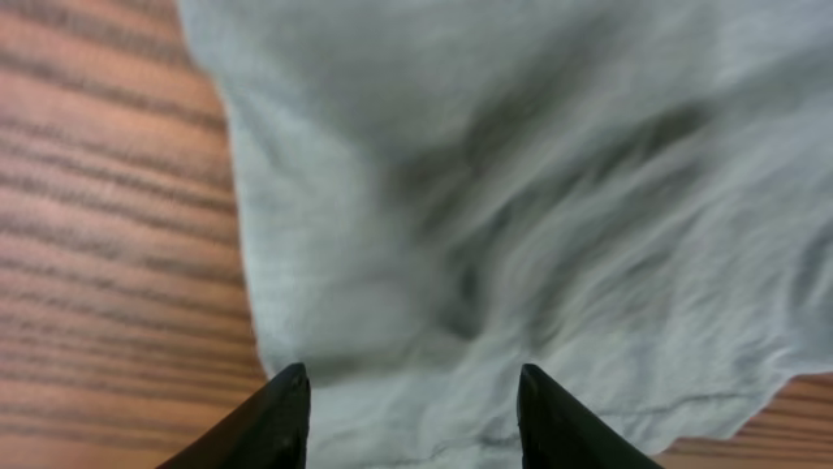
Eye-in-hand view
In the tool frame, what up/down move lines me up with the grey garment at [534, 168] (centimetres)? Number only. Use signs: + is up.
4.7
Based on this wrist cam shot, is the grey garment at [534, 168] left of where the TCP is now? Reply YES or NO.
NO
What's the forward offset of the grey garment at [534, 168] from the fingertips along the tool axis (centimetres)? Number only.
1.0
